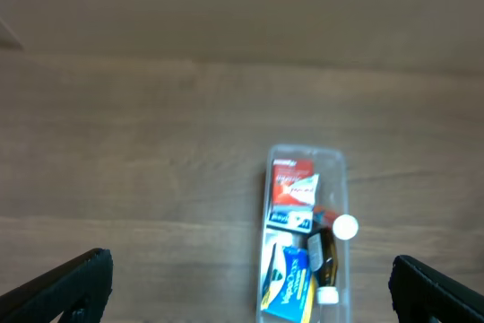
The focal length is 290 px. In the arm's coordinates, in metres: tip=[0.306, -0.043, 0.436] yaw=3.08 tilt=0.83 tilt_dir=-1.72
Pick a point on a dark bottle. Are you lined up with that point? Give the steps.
Dark bottle: at (324, 261)
Spot straight below the gripper: (225, 274)
Error right in the picture ≈ 0.149 m
Error up in the picture ≈ 0.019 m
Picture right, in the arm's axes = (cos(yaw), sin(yaw)) = (cos(3.08), sin(3.08)) = (-0.998, 0.062)
Picture up, in the arm's axes = (-sin(yaw), cos(yaw)) = (-0.062, -0.998)
Move = error right × picture right + error up × picture up = 0.149 × (-0.998, 0.062) + 0.019 × (-0.062, -0.998) = (-0.150, -0.010) m
Goal = tip + move = (0.306, -0.043) + (-0.150, -0.010) = (0.156, -0.053) m
Distance to move = √((-0.150)² + (-0.010)²) = 0.150 m
Lined up (within 0.02 m)? 0.150 ≥ 0.02, so no
